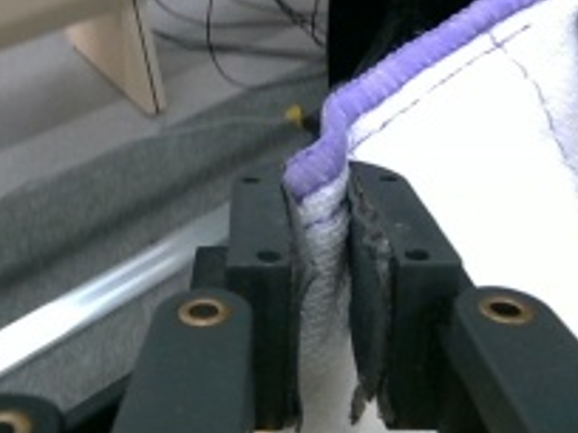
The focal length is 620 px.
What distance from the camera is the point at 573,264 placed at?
110 millimetres

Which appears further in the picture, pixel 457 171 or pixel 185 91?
pixel 185 91

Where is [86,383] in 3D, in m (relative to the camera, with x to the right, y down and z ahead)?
(-0.352, 0.288, 1.076)

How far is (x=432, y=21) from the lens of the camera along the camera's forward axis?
1.322 m

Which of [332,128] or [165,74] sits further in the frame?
[165,74]

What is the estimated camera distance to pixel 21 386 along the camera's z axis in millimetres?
1074

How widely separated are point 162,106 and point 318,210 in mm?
1625

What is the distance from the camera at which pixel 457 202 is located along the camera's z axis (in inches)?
4.35

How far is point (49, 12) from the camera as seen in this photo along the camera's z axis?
133.7cm

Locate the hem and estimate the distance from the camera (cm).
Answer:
[318,165], 9.8 cm

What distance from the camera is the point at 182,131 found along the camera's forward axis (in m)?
1.577

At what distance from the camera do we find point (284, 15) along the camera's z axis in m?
1.994

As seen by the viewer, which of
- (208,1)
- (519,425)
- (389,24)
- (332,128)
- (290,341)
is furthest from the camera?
(208,1)

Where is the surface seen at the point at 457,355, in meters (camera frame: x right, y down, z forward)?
(0.018, 0.015, 0.067)

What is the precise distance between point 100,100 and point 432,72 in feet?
5.604

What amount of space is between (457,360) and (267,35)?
1.941 meters

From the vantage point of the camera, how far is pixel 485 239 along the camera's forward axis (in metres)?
0.109

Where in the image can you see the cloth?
[517, 157]

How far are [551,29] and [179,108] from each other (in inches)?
62.63
